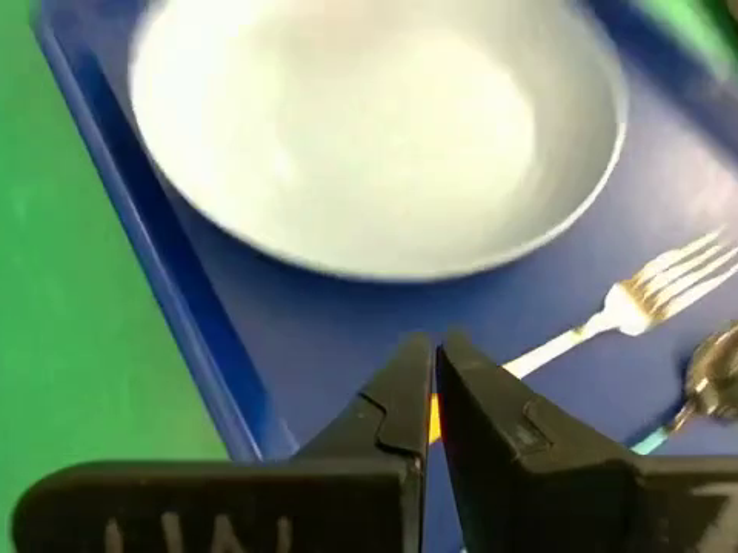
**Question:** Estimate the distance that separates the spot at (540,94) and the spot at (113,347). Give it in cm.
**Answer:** 25.3 cm

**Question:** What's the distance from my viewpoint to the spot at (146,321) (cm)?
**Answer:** 22.4 cm

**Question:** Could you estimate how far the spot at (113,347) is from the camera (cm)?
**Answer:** 21.8 cm

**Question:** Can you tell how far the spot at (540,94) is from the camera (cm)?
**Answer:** 27.9 cm

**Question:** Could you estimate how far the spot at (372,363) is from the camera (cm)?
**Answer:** 22.0 cm

